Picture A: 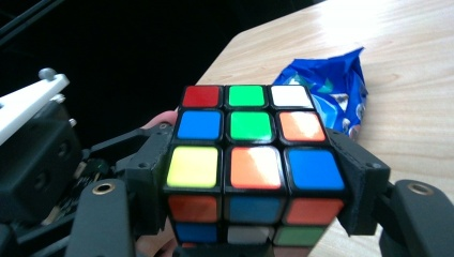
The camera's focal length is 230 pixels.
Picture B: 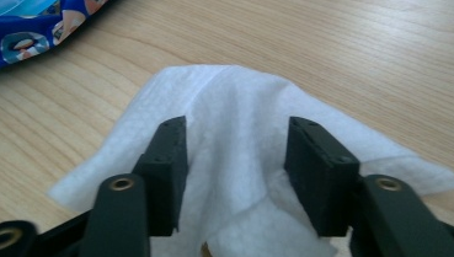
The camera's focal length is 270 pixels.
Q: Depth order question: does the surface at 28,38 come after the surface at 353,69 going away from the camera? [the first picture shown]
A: yes
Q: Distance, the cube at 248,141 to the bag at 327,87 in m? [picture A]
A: 0.220 m
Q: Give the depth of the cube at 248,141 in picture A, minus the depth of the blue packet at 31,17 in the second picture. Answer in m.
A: -0.035 m
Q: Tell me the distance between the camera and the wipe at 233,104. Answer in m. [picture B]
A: 0.106 m
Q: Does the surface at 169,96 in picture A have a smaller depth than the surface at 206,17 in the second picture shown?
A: no
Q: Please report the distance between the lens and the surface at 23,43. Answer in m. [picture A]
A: 0.761 m
